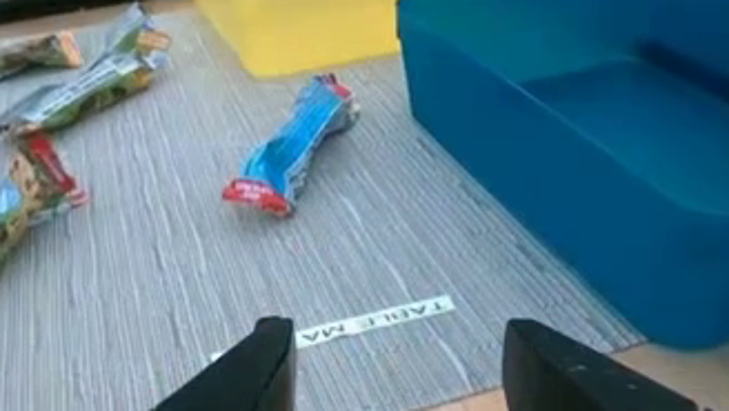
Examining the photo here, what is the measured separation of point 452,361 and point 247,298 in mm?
92

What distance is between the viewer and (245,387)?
7.8 cm

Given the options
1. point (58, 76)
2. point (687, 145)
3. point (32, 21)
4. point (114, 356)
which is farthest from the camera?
point (32, 21)

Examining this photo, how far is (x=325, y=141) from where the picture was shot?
1.394 ft

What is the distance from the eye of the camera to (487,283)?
0.31 meters

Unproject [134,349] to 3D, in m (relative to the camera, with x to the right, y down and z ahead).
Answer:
(-0.093, 0.058, 0.285)

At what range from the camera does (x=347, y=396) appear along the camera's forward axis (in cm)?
26.3

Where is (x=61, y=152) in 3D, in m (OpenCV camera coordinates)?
(-0.183, -0.032, 0.426)

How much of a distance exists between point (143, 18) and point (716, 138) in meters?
0.38

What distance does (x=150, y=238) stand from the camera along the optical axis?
349 millimetres

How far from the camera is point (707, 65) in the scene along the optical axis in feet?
1.45

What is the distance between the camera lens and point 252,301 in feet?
1.01

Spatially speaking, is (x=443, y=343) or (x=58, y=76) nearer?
(x=443, y=343)

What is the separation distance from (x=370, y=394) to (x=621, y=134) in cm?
23.7

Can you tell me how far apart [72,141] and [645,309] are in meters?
0.34

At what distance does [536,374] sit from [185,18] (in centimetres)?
58.6

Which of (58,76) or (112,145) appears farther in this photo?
(58,76)

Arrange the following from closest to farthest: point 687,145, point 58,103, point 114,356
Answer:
point 114,356 → point 687,145 → point 58,103

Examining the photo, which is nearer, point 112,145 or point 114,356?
point 114,356

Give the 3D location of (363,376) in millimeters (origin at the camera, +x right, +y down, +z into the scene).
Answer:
(-1, 65, 271)

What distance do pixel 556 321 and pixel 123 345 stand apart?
0.18 metres

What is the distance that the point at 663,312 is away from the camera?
26.9 cm

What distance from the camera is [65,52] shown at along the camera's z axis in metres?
0.54
